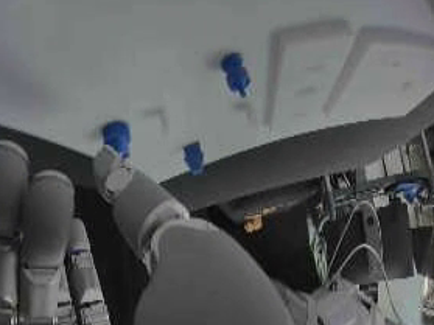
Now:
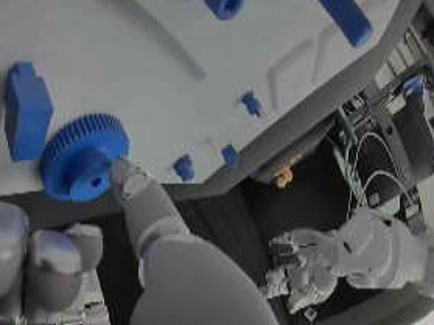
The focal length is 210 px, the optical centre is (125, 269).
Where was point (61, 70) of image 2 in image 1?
out of view
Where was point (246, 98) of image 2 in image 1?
[230, 61]
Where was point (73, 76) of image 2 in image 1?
out of view
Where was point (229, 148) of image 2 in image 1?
[195, 147]
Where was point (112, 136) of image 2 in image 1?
out of view
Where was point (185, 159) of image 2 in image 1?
[120, 126]
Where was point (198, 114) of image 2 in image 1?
[139, 44]
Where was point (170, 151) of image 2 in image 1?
[92, 101]
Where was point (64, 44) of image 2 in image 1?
out of view
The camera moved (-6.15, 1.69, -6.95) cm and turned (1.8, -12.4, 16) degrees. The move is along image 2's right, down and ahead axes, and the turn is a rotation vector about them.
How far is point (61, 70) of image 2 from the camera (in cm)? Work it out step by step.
Match in image 1: out of view, so can't triangulate
Estimated depth ≈ 7.3 cm
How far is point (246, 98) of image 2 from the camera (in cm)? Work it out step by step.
Match in image 1: (230, 61)
Lens distortion: too large to triangulate
Estimated depth ≈ 15.1 cm
